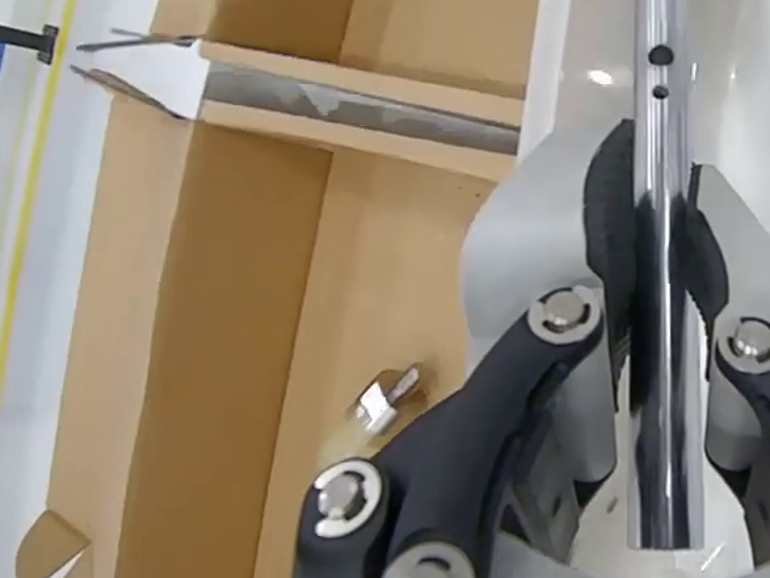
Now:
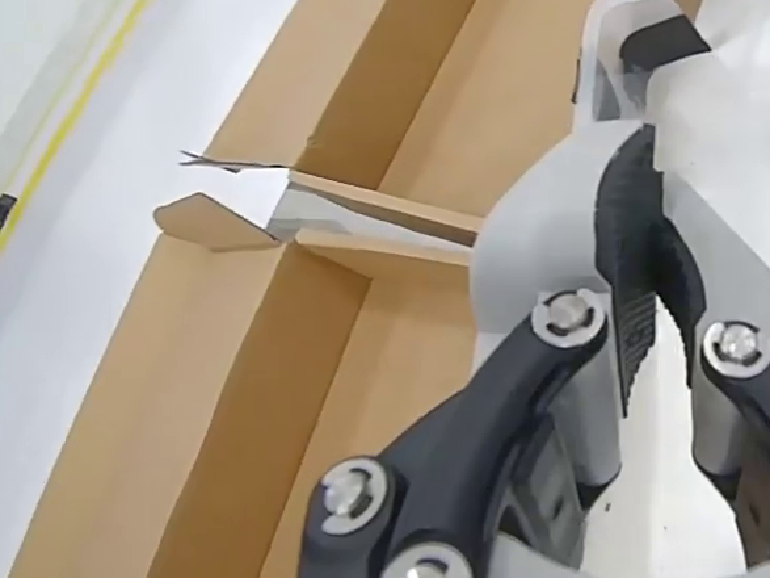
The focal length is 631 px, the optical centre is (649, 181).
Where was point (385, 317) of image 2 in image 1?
[354, 201]
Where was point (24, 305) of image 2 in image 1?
[94, 135]
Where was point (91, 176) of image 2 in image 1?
[123, 0]
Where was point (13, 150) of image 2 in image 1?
out of view
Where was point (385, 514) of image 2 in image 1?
on the gripper
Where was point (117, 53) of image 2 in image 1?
out of view
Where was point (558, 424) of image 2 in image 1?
on the gripper
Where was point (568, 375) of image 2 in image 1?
on the gripper
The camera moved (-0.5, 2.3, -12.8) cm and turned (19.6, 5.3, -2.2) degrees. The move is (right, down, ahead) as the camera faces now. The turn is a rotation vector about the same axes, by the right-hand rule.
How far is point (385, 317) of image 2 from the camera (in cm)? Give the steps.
Same point in image 1: (354, 201)
Lens distortion: small
With the camera's turn undone = (354, 201) rotated by (-19.6, -5.3, 2.2) degrees = (249, 421)
Parallax in x = 249 - 385 = -136 px
Pixels from centre = 249 - 649 = -400 px
Depth = (focal length · move right - pixels from centre · move ahead) / parallax = (631 · (-0.5) - (-400) · (-12.8)) / (-136) = (-315.5 - 5120) / (-136) = -5435.5 / (-136) = 40.0 cm
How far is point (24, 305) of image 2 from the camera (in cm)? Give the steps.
Same point in image 1: (94, 135)
Lens distortion: too large to triangulate
Estimated depth ≈ 180.6 cm
